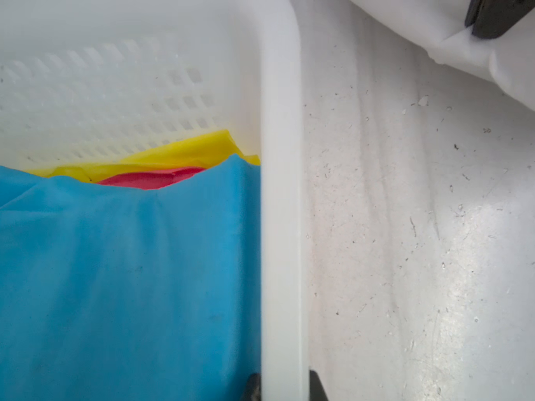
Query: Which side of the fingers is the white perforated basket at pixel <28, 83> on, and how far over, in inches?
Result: It's 4.9 in to the left.
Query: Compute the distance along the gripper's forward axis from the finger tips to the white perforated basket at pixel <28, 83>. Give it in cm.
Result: That'd be 8.9 cm.
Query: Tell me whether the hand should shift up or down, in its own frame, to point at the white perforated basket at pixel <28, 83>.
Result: You'd move up.
